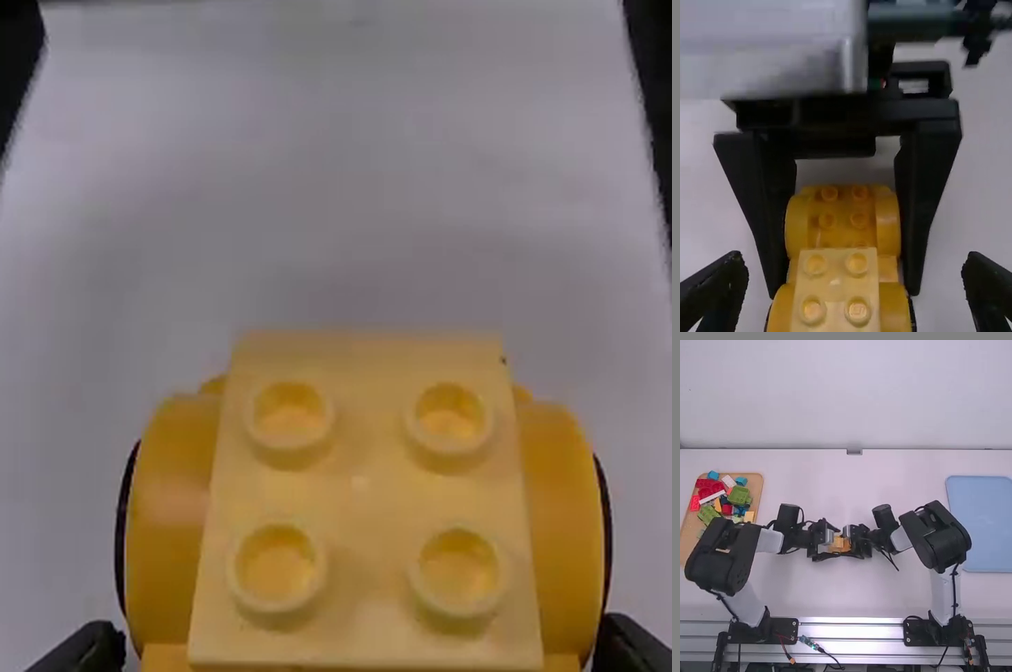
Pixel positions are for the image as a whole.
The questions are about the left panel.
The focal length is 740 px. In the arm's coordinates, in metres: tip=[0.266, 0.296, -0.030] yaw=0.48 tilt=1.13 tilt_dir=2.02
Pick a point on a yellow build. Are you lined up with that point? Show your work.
Yellow build: pixel (364, 497)
Going straight down, the gripper lands at: (359, 662)
Offset right in the image ≈ -0.001 m
Offset up in the image ≈ 0.009 m
Image right, in the arm's axes = (cos(yaw), sin(yaw)) = (cos(0.48), sin(0.48)) = (0.887, 0.462)
Image up, in the arm's axes = (-sin(yaw), cos(yaw)) = (-0.462, 0.887)
Move = offset right × image right + offset up × image up = -0.001 × (0.887, 0.462) + 0.009 × (-0.462, 0.887) = (-0.005, 0.008) m
New position = tip + move = (0.266, 0.296) + (-0.005, 0.008) = (0.261, 0.304) m
Length of the move = √((-0.005)² + 0.008²) = 0.009 m
Lined up (within 0.02 m)? 0.009 < 0.02, so yes
